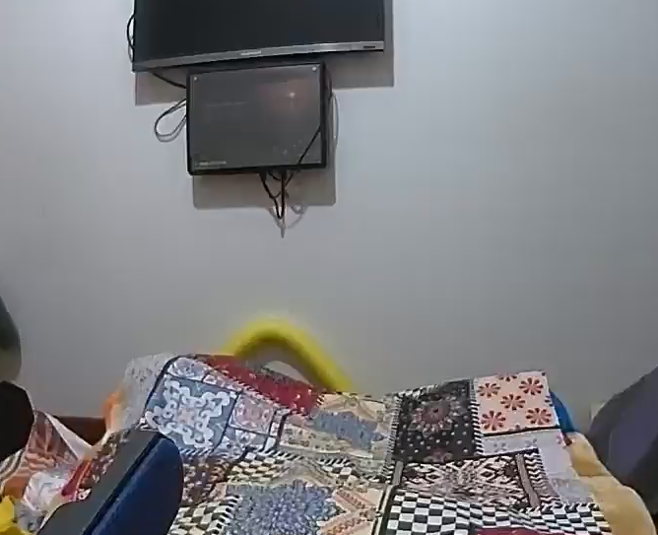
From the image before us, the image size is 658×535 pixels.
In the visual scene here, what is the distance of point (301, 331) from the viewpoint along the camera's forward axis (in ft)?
5.811

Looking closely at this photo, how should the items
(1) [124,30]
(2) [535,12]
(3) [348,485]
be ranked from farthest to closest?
1. (1) [124,30]
2. (2) [535,12]
3. (3) [348,485]

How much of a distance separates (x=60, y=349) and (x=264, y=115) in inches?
39.89

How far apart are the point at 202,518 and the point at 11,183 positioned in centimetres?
157.7

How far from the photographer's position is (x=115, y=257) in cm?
180.5

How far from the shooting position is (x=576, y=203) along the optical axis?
163.3 centimetres

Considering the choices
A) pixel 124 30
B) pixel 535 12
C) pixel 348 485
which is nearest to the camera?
pixel 348 485

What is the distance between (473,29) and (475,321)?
0.842 m

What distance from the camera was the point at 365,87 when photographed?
1651 mm

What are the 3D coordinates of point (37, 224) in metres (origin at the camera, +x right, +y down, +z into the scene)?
(-0.952, -0.138, 1.817)

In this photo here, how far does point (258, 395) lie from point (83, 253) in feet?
3.538

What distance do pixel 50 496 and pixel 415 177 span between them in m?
1.236

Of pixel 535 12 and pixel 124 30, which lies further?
pixel 124 30

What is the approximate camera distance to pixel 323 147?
64.18 inches

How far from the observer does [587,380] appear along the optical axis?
170.6cm

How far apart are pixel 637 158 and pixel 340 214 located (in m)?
0.886

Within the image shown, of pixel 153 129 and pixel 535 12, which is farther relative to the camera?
pixel 153 129

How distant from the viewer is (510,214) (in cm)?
165.9

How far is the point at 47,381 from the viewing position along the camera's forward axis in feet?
6.240

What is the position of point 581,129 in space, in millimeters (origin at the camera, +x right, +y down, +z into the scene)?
(711, -399, 1600)

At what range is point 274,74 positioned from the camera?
5.271ft

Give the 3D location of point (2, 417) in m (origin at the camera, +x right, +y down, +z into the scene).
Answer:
(-0.085, 0.037, 0.136)
